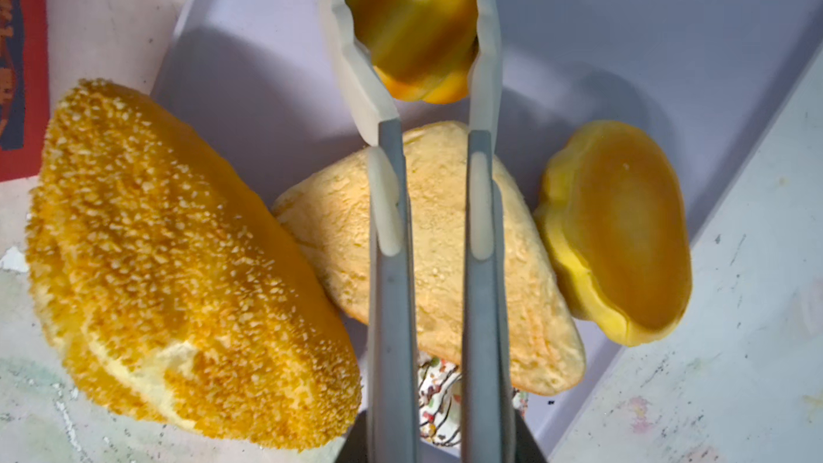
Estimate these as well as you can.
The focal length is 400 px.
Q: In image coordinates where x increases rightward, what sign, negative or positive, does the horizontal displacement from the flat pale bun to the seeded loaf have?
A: Negative
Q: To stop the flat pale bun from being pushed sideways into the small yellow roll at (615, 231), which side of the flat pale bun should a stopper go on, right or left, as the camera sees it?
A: Right
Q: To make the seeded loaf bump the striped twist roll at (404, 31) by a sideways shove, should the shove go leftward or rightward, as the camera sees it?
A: Rightward
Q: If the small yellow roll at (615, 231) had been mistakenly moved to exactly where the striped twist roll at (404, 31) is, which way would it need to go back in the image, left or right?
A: Right
